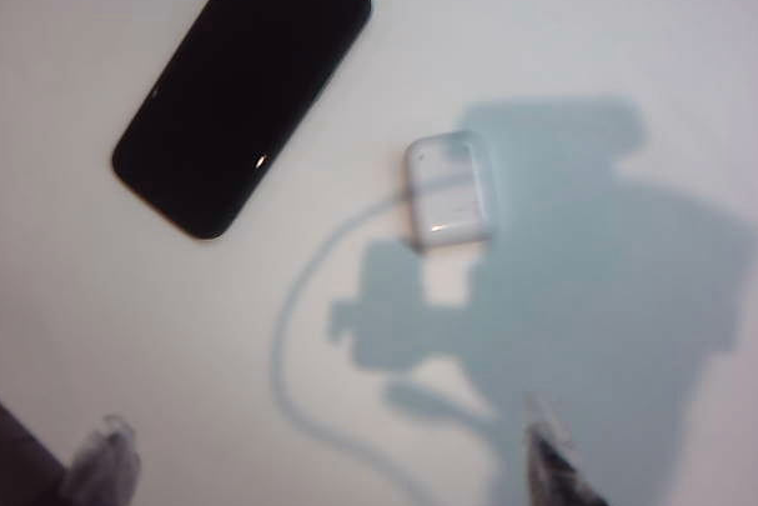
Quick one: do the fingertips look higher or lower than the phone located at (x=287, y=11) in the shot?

Lower.

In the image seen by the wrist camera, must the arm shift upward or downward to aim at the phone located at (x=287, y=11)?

up

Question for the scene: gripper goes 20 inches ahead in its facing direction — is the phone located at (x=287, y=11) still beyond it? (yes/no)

No.

